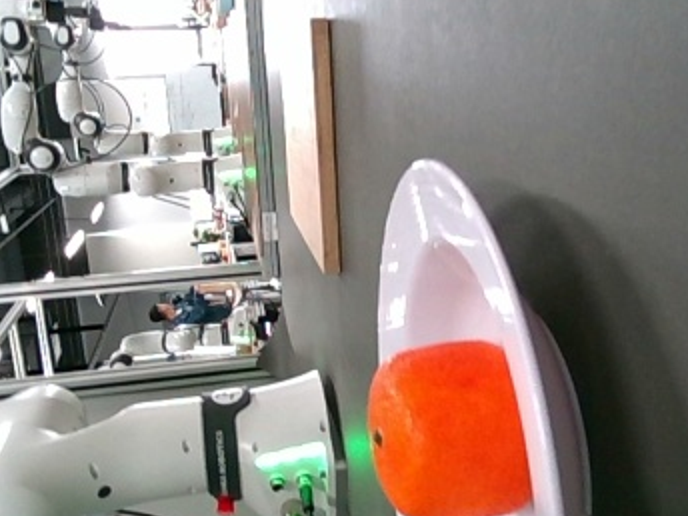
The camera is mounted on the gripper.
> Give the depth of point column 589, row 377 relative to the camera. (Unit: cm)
24.0
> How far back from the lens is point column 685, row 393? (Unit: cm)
18.8
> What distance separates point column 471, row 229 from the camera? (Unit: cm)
23.6
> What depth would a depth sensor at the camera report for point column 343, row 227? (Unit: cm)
71.0
